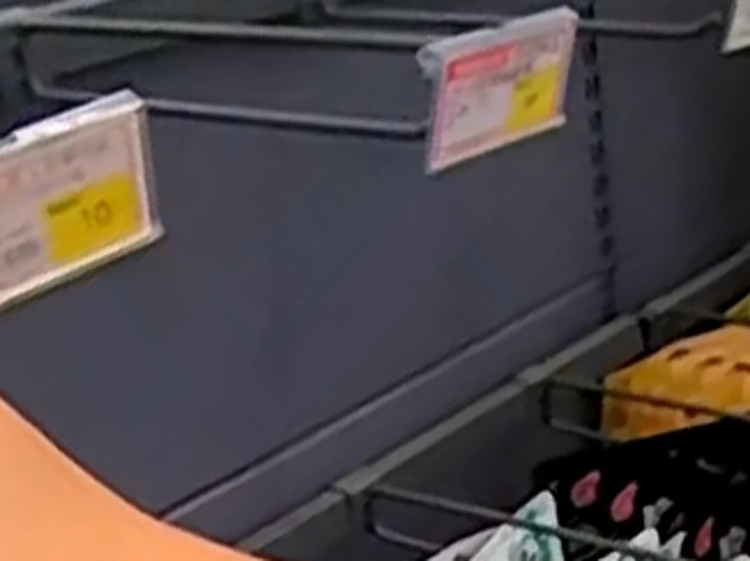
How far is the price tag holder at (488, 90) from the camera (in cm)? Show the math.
Endpoints: (419, 65), (579, 20)
True size ≈ 6.0 cm
Apparent size = √((579 − 419)² + (65 − 20)²) = 166 px
Focal length ≈ 1510 px
Distance from the camera = focal length × true size / apparent size = 1510 × 6.0 / 166 = 54.6 cm
